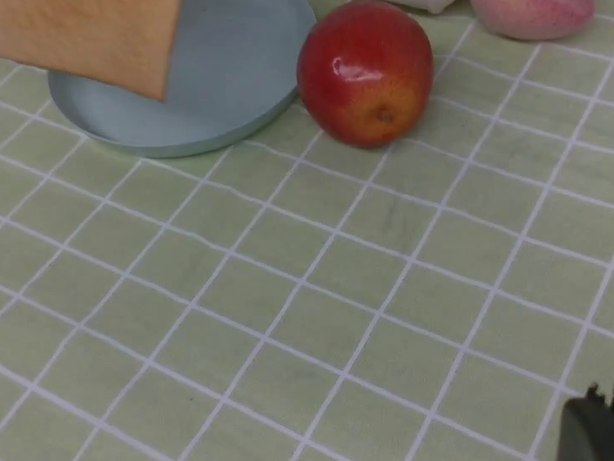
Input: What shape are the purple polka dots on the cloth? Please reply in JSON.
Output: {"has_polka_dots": false, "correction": "The cloth has a grid of pale lines, not purple polka dots."}
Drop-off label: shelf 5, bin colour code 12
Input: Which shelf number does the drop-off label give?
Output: Shelf 5
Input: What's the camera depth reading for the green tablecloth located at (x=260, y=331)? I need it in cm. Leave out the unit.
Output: 40.1
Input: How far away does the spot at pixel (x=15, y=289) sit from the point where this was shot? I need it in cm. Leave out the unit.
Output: 44.3
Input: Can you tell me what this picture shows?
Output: A shiny red fruit sits beside a blue-grey plate with a flat light-brown piece over it, all on a pale green cloth with a white grid pattern, with a pinkish fruit partly visible at the top.
